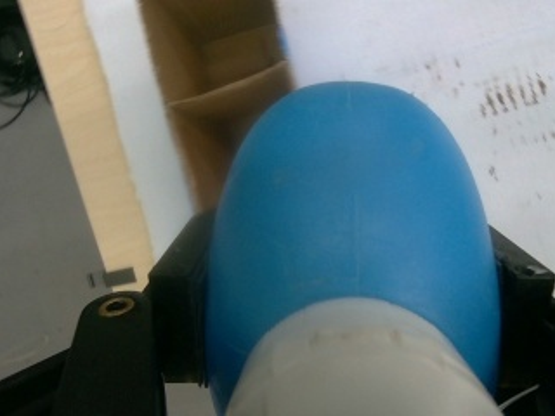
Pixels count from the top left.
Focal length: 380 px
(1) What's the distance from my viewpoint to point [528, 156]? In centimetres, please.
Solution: 40.5 centimeters
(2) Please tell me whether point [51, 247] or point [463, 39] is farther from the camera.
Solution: Point [51, 247]
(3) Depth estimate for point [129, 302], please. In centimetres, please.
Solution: 7.1 centimeters
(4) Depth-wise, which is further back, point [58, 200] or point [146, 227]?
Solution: Point [58, 200]
